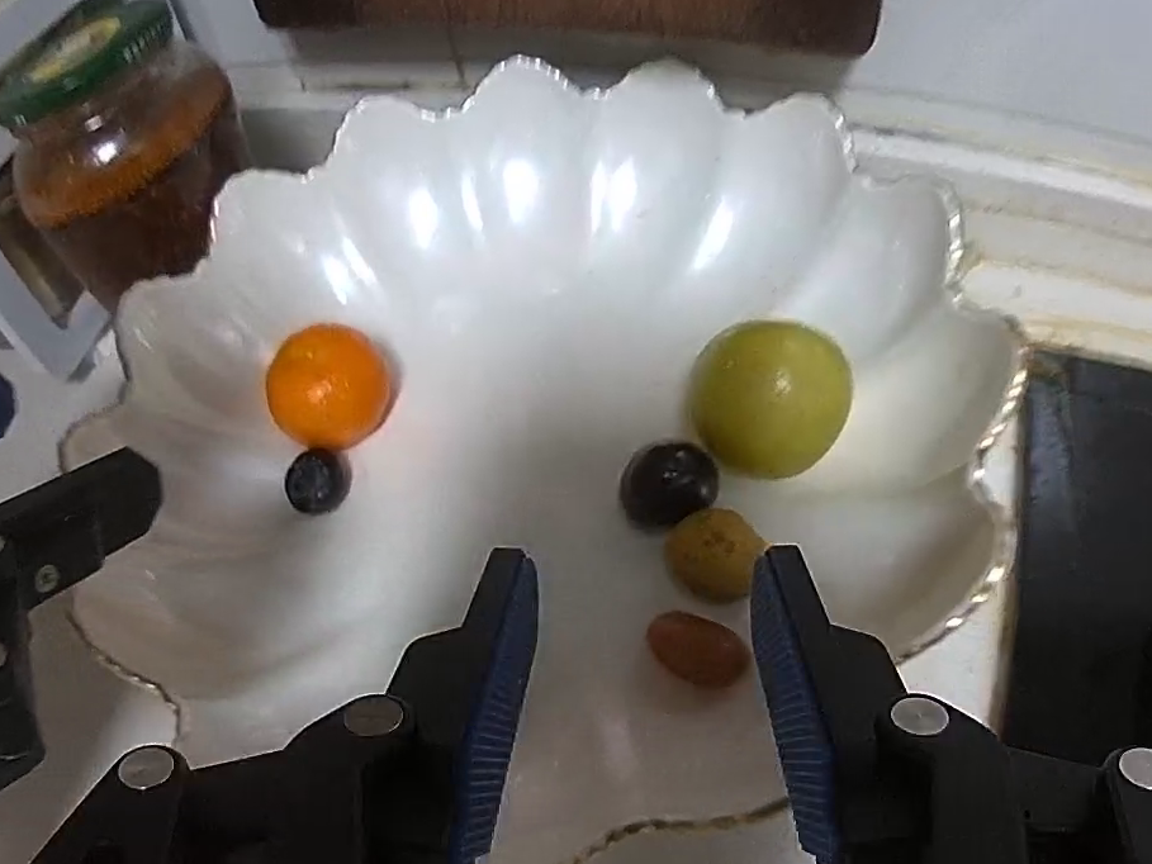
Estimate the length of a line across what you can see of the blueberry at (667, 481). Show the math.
Physical size ≈ 2.9 cm
Endpoints: (622, 507), (711, 458)
Size in the image = √((711 - 622)² + (507 - 458)²) = 102 px
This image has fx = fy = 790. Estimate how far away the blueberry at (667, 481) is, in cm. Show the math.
Depth = focal length × physical size / size in the image = 790 × 2.9 / 102 = 22.5 cm
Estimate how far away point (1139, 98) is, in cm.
23.9
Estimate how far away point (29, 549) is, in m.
0.099
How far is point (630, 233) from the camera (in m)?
0.304
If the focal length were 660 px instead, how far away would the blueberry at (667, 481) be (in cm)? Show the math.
Depth = focal length × physical size / size in the image = 660 × 2.9 / 102 = 18.8 cm
